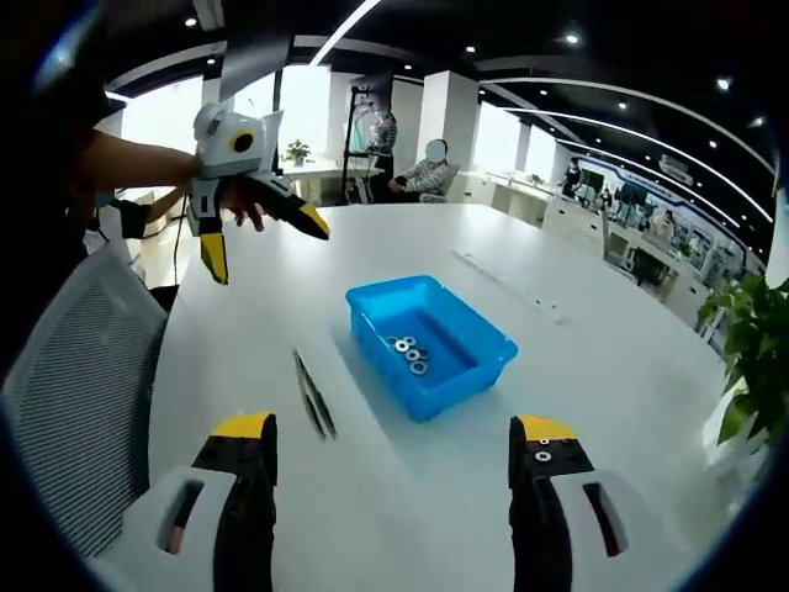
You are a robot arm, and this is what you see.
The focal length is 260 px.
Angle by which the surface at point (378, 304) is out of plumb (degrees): 6
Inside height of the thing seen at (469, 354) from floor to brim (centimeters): 5.0
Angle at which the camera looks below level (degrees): 32
